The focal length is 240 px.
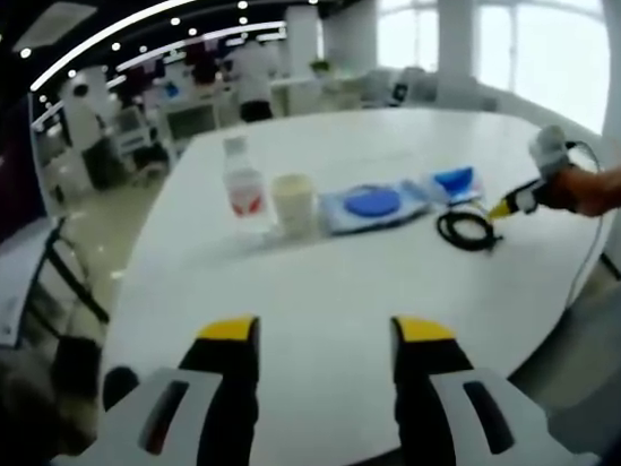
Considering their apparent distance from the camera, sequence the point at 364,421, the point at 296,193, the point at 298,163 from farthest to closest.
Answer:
the point at 298,163, the point at 296,193, the point at 364,421

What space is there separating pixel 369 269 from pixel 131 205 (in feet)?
9.318

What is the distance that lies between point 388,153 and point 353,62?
507.8 cm

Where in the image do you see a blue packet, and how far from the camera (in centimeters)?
(456, 184), 43.9 centimeters

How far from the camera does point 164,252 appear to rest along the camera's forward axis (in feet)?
1.241

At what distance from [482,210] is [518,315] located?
0.249m

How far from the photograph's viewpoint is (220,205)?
0.485m

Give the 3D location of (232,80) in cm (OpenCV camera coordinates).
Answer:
(-89.8, -167.7, 220.3)

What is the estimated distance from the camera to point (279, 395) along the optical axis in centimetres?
20.3

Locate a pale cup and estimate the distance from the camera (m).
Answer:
[294,205], 0.352 m

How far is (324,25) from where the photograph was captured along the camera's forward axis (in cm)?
420.1

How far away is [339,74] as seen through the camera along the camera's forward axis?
117.15 inches

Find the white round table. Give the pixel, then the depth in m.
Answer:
(325, 283), 0.313 m

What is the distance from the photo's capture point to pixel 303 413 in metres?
0.187

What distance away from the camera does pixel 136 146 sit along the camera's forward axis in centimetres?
212.0

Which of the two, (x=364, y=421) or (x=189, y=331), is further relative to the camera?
(x=189, y=331)

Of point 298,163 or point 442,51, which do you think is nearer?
point 298,163

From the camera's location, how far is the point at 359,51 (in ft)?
12.914

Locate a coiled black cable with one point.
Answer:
(468, 229)

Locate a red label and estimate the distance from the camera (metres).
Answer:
[243, 193], 0.319 metres

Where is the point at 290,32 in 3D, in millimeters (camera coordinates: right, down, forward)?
(-532, -4495, 4029)

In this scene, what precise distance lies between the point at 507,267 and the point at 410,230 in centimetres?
18.3

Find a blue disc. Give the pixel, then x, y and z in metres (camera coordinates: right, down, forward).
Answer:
(374, 203), at (0.117, -0.054, 0.425)
